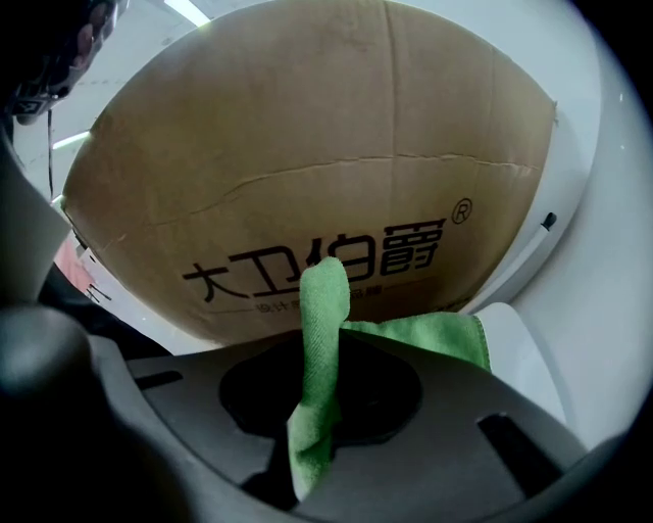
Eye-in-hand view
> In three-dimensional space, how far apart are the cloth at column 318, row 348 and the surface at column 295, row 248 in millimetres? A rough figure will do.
Estimated: 107 mm.
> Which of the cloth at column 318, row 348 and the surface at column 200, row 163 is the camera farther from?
It's the surface at column 200, row 163.
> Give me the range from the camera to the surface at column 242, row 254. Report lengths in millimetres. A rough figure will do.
That's 153 mm.
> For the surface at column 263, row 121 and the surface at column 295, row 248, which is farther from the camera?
The surface at column 295, row 248 sits farther back.
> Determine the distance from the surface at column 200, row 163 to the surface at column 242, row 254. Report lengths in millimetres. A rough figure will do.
Around 96 mm.
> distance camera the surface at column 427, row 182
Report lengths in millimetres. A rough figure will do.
It's about 120 mm away.
